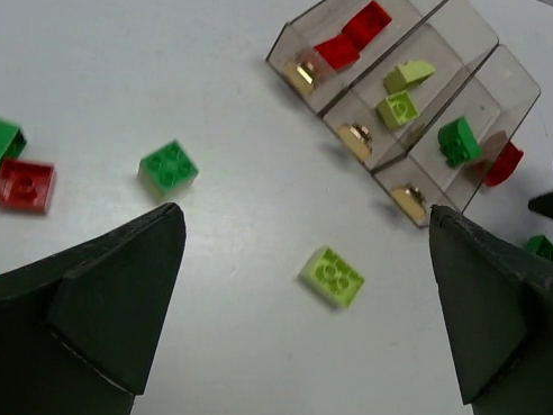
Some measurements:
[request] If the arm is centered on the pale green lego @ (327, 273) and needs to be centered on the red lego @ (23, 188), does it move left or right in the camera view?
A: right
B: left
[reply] B
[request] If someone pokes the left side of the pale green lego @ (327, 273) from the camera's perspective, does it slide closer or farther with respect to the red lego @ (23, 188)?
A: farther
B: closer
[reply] A
